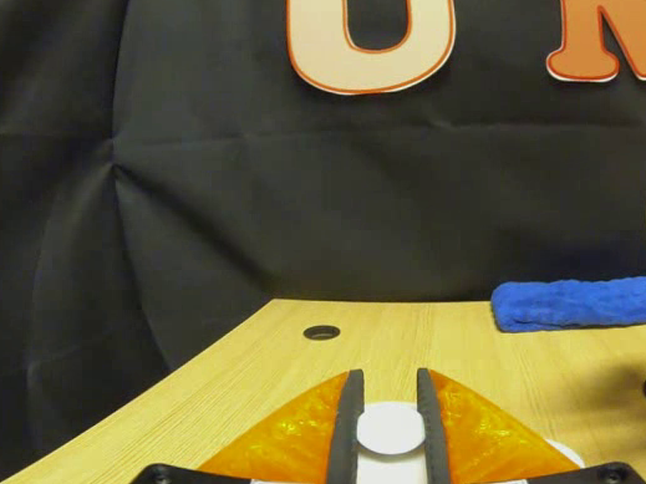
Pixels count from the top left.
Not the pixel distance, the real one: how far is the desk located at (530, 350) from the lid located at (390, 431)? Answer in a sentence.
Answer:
The actual distance between the desk located at (530, 350) and the lid located at (390, 431) is close to 42.5 cm.
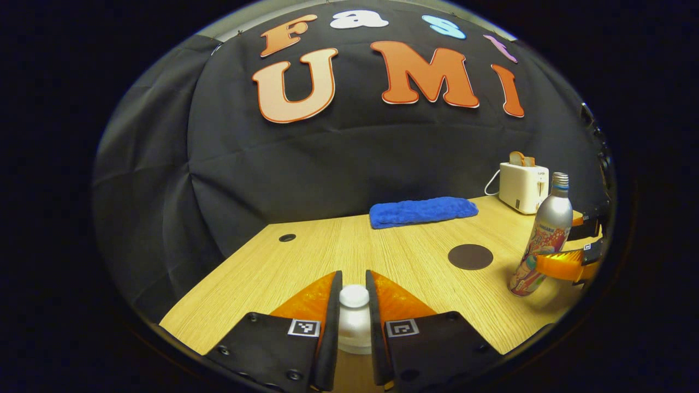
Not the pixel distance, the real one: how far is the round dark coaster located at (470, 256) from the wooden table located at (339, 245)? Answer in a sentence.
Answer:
The actual distance between the round dark coaster located at (470, 256) and the wooden table located at (339, 245) is close to 29.7 cm.
